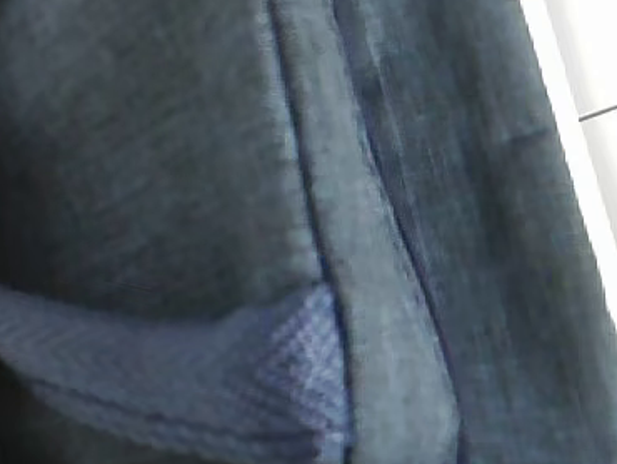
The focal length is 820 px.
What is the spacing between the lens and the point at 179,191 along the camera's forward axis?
0.350ft

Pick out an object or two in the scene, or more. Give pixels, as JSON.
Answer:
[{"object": "woven strap", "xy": [177, 374]}]

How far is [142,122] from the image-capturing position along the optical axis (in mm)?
109

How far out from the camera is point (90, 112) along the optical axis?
4.39 inches

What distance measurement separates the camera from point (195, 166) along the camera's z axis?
10.5 cm

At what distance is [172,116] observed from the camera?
10.6 cm

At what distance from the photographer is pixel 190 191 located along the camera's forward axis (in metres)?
0.106
